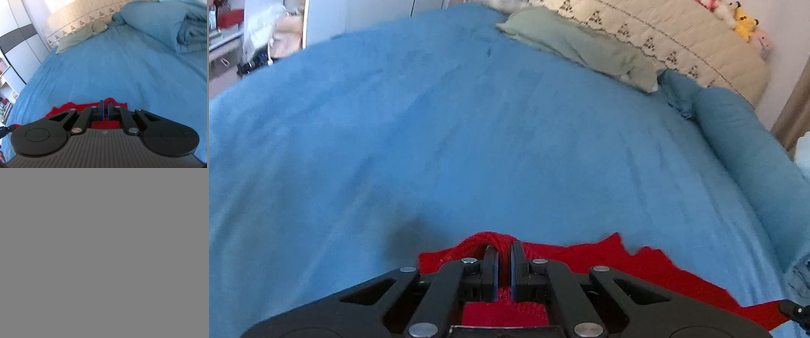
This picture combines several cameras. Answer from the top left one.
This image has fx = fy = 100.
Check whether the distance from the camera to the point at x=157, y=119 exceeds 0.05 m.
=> yes
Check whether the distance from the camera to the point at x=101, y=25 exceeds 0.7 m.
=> yes
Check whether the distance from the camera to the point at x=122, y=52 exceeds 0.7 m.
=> no
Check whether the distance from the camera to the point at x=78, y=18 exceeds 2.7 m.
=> no
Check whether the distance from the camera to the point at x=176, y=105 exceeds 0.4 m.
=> no
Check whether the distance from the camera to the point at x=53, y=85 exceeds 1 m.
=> no
